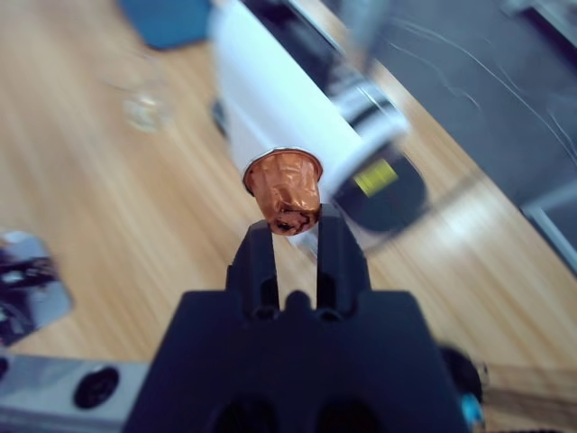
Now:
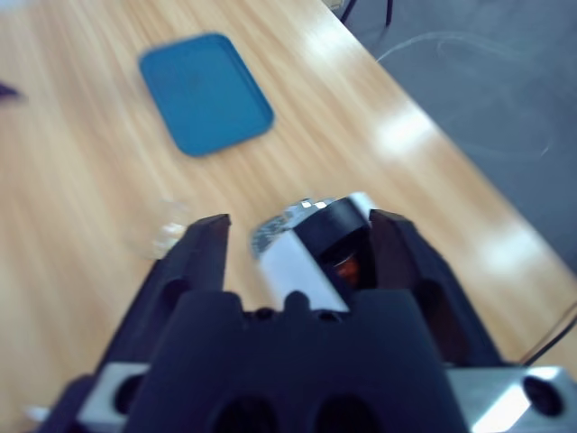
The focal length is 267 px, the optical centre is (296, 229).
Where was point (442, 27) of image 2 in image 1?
[388, 19]
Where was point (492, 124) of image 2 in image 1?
[431, 103]
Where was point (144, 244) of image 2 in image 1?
[118, 112]
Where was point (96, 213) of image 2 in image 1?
[73, 87]
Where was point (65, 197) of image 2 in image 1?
[44, 74]
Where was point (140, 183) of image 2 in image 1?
[113, 67]
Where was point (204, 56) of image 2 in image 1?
out of view
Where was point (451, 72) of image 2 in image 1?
[396, 58]
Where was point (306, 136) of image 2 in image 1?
hidden
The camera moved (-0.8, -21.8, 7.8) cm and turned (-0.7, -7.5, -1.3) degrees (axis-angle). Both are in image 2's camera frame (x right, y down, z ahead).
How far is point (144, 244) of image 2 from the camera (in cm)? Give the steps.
Same point in image 1: (118, 112)
Lens distortion: small
With the camera's turn undone = (118, 112) rotated by (0.7, 7.5, 1.3) degrees = (166, 113)
Shift in y = 113 - 244 = -131 px
Pixels from centre = 113 - 229 = -116 px
Depth = (focal length * move down - pixels from centre * move ahead) / shift = (267 * (-21.8) - (-116) * 7.8) / (-131) = (-5820.6 - (-904.8)) / (-131) = -4915.8 / (-131) = 37.5 cm
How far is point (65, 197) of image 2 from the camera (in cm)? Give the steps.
Same point in image 1: (44, 74)
Lens distortion: too large to triangulate
Depth by eye ≈ 38.5 cm
